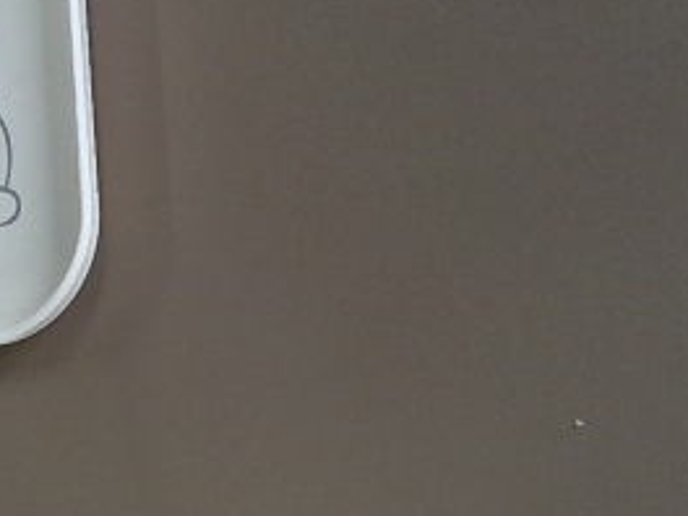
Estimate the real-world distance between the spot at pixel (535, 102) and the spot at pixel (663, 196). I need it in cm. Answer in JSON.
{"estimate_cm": 3.8}
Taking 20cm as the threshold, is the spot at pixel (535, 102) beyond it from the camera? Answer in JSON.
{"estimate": true}
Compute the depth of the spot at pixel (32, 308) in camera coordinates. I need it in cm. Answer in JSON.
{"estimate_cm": 33.4}
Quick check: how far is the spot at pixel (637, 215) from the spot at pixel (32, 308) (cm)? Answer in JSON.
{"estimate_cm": 16.3}
